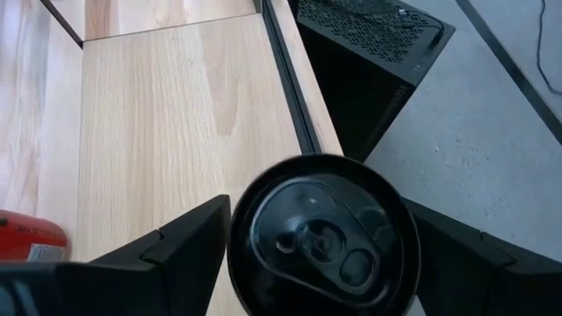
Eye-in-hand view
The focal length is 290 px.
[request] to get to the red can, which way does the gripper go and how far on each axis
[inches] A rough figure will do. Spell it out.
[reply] eight inches left, then three inches down, then three inches forward
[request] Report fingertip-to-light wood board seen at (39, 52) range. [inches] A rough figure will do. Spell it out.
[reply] seventeen inches
